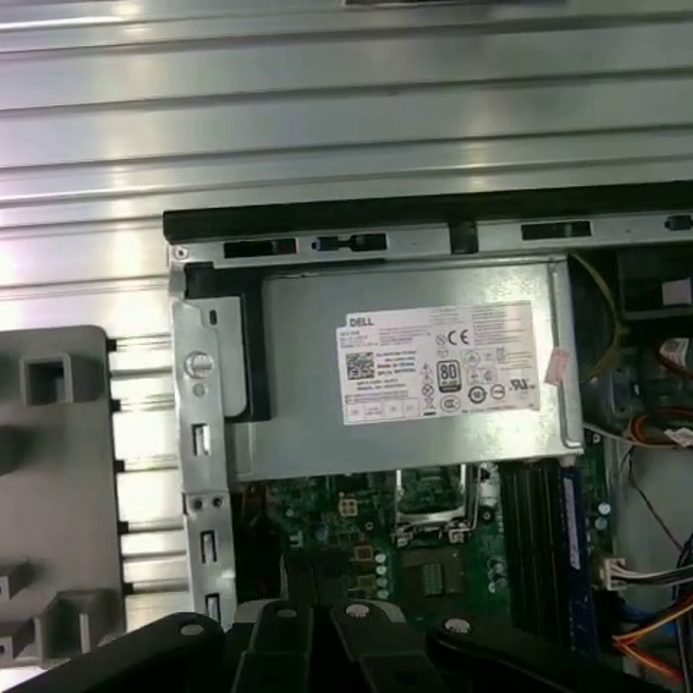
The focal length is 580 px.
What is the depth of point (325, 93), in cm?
38.9
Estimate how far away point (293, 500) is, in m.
0.356
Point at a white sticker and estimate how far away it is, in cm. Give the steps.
Location: (454, 360)
Endpoints: (340, 370), (534, 353)
Apparent span = √((534 - 340)² + (370 - 353)²) = 195 px
Actual span ≈ 7.6 cm
Depth = focal length × actual span / apparent span = 580 × 7.6 / 195 = 22.6 cm
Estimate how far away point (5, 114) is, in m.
0.382
